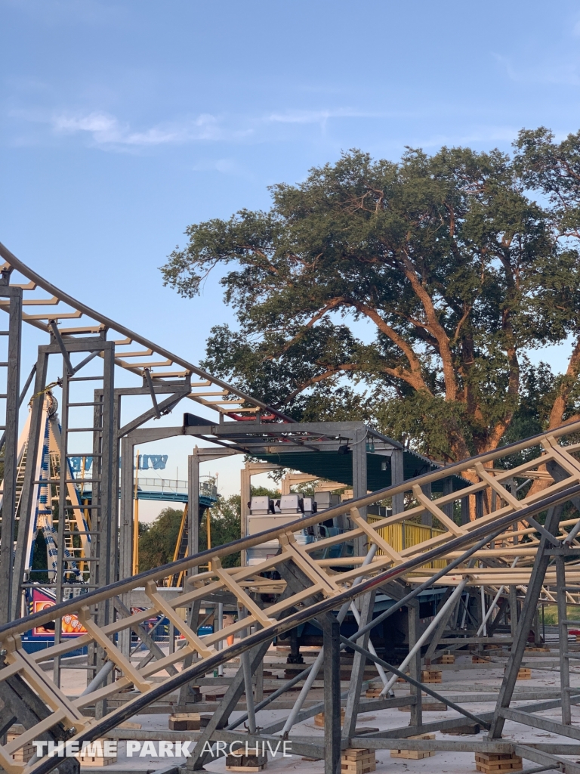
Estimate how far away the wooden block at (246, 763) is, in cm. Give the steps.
Edge pixels: (225, 762), (266, 763)
Physical size ≈ 39.2 cm
Size in pixels = sqrt((266 - 225)^2 + (763 - 762)^2) = 41 px
Focal length ≈ 880 px
Distance = focal length * physical size / size in pixels = 880 * 39.2 / 41 = 841.4 cm
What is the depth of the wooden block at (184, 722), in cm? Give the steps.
Edge pixels: (168, 721), (200, 721)
Physical size ≈ 37.2 cm
Size in pixels = 200 - 168 = 32 px
Distance = focal length * physical size / size in pixels = 880 * 37.2 / 32 = 1023.0 cm
